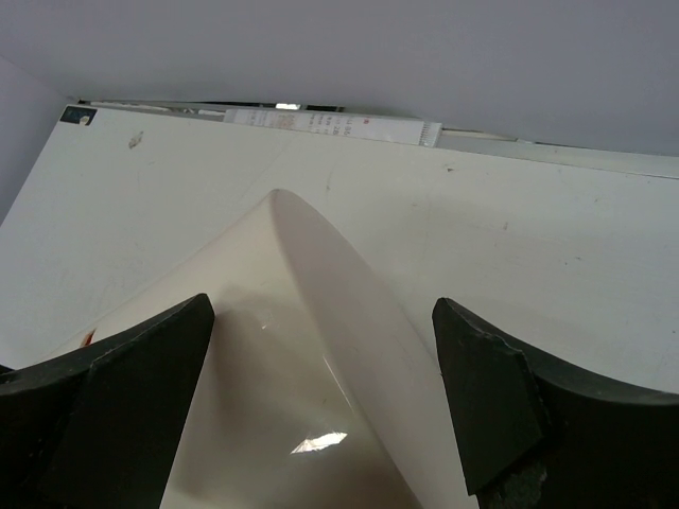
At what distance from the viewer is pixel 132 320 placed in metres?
0.169

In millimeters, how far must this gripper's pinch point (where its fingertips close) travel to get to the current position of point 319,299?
3

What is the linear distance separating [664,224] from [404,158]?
23.2 centimetres

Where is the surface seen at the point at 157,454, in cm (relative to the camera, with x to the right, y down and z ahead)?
(-4.7, 5.0, 10.6)

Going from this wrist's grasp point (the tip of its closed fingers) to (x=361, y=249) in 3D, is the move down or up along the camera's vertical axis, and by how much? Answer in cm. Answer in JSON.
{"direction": "up", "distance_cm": 2.8}

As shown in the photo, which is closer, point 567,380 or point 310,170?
point 567,380

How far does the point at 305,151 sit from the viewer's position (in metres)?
0.498

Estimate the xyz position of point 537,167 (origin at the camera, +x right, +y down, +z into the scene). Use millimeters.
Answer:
(180, -85, 375)

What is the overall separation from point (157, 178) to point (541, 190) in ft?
1.663

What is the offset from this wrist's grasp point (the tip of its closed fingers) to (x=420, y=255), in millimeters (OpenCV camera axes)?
(83, -22, 243)

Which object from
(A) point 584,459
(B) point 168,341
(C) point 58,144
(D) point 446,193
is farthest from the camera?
(C) point 58,144

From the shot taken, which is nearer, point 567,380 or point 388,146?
point 567,380

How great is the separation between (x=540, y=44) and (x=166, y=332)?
0.329 m

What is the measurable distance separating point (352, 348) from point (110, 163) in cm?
66.8

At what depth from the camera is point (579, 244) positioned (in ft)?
1.111

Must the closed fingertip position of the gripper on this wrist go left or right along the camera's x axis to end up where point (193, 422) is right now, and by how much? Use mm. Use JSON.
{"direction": "left", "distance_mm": 44}

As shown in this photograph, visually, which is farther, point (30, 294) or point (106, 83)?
point (106, 83)

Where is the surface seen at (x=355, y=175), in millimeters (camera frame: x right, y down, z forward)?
(18, -93, 455)

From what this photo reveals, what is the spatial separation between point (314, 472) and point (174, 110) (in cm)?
66.7

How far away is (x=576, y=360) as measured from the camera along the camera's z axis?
1.028 ft

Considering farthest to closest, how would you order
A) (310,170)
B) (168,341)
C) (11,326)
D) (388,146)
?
(11,326)
(310,170)
(388,146)
(168,341)

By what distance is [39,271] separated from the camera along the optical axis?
654mm

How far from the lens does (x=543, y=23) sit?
0.287m

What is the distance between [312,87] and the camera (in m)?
0.488

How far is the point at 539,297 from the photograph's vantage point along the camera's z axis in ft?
1.109

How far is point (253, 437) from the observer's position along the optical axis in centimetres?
13.2

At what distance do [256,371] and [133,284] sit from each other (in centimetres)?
48.0
